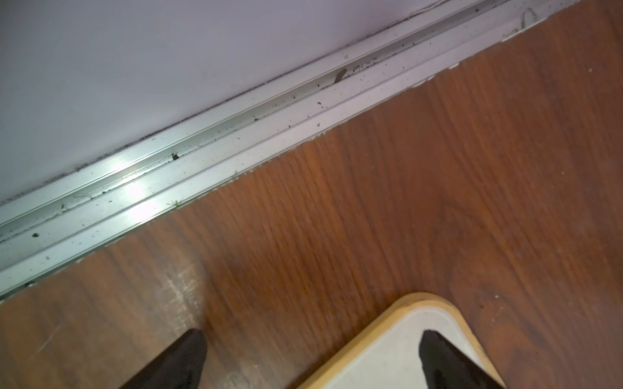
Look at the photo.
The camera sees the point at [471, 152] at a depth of 0.126 meters.
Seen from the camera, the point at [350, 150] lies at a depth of 0.117 meters.
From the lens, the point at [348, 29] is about 0.122 meters away.
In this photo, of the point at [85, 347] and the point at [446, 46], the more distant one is the point at [446, 46].
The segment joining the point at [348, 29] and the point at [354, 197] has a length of 0.089 meters.
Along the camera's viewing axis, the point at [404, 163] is 0.121 meters out.
